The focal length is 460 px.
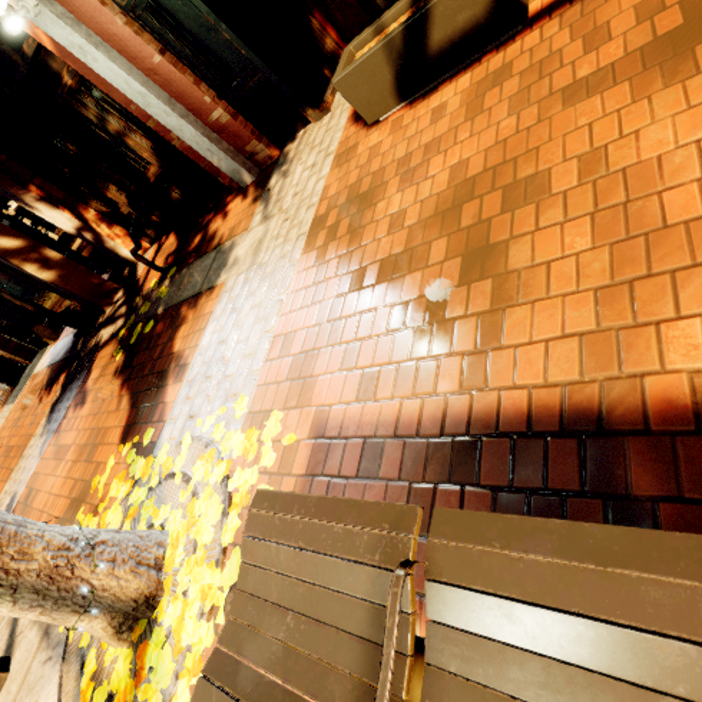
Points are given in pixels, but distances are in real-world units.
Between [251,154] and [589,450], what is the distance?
17.4 ft

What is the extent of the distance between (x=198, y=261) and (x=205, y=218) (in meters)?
1.22

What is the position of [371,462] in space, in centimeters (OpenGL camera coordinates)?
(10, -51, -224)

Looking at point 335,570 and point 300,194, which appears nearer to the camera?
point 335,570

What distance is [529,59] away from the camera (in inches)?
110

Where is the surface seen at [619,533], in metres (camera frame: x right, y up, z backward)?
(0.51, -0.34, -0.91)

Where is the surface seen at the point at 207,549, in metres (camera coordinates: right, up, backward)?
(-0.84, -1.14, -2.79)

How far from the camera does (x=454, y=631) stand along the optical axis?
1.08 metres

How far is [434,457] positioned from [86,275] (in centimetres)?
809

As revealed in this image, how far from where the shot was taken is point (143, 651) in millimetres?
2772

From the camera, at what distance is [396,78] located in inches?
135

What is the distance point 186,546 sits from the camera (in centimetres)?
295

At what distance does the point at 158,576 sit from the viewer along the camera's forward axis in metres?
2.97

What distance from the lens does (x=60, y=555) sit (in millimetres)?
2670

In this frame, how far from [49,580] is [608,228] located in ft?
10.8

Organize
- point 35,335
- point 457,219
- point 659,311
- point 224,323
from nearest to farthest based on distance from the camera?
point 659,311 < point 457,219 < point 224,323 < point 35,335

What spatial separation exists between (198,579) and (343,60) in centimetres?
392

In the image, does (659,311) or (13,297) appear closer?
(659,311)

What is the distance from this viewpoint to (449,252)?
2.50 meters

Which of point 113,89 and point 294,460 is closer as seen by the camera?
point 294,460

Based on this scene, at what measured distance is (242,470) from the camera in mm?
2964

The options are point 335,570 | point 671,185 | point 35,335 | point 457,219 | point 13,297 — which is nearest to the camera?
point 335,570

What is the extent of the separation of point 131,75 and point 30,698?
5.58 meters
